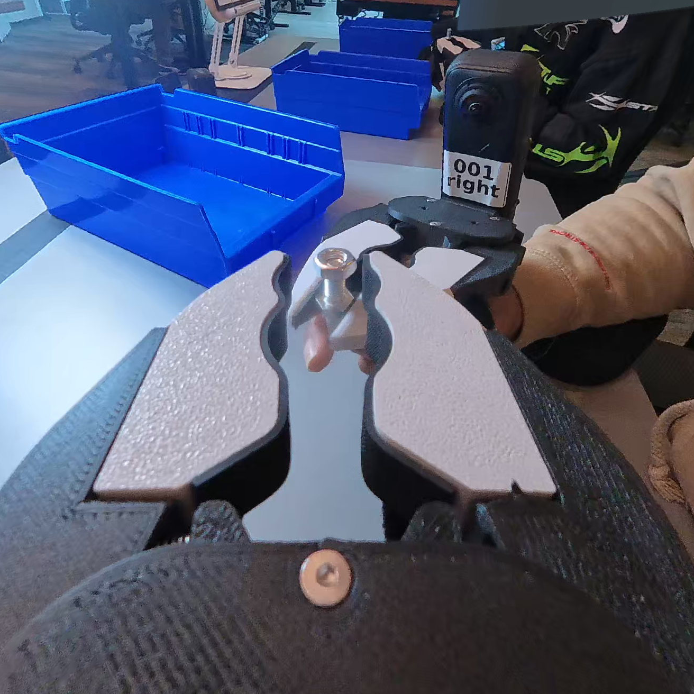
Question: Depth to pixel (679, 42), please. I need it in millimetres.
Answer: It's 695 millimetres away.

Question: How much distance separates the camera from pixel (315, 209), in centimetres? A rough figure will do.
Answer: 43 centimetres, roughly.

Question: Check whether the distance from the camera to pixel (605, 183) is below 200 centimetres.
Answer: Yes.

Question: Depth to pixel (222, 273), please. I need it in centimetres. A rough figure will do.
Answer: Close to 36 centimetres.

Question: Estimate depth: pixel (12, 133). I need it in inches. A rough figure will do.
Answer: It's about 16 inches away.

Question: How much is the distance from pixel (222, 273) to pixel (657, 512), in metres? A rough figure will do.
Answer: Best guess: 0.34 metres.

